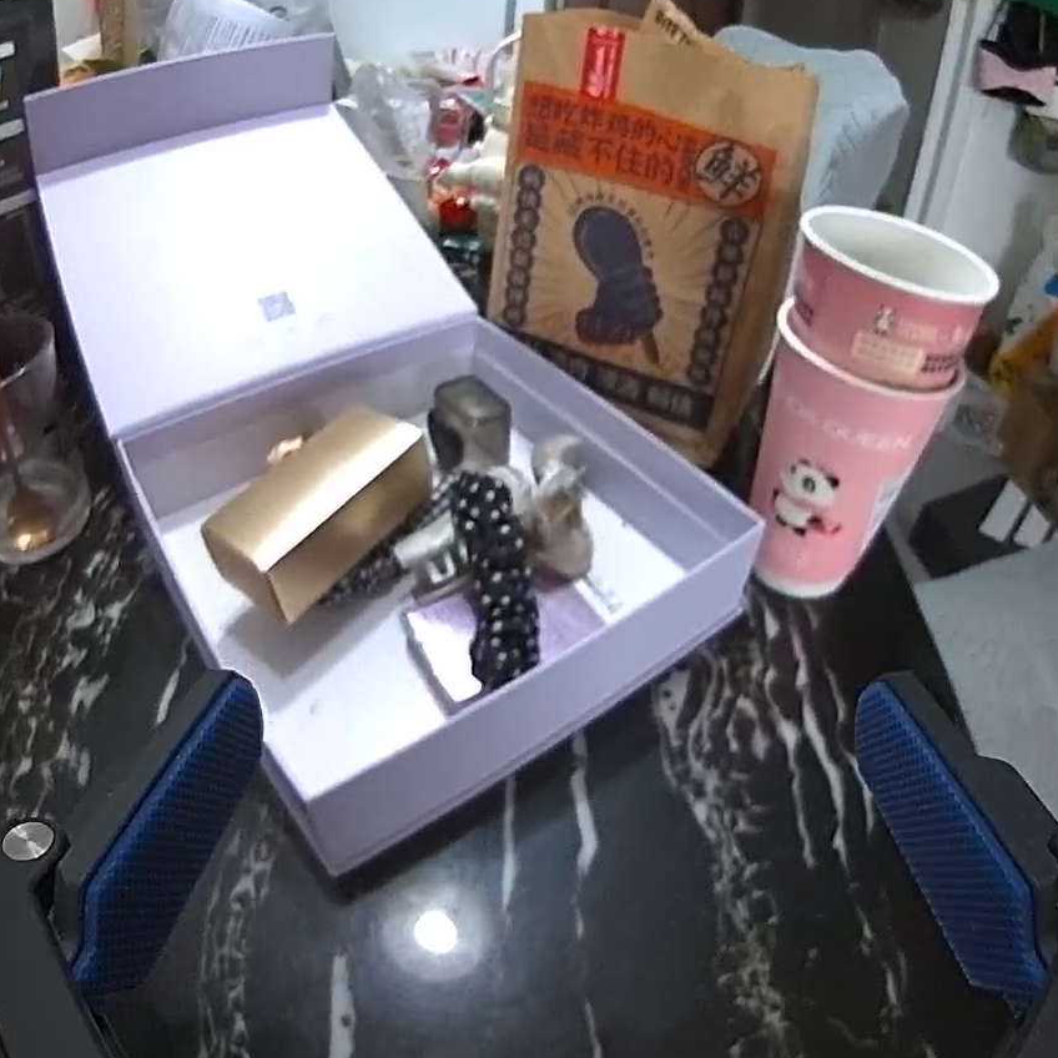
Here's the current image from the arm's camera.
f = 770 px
Estimate the width of the gold box near <328, 500>: is it below 0.1m?
Answer: yes
Considering the location of the lilac box near <252, 287>, what displacement along the camera's left/right, up/down and forward/back would the gold box near <328, 500> need to reach it?
Answer: 0.077m to the left, then 0.113m up, then 0.094m forward
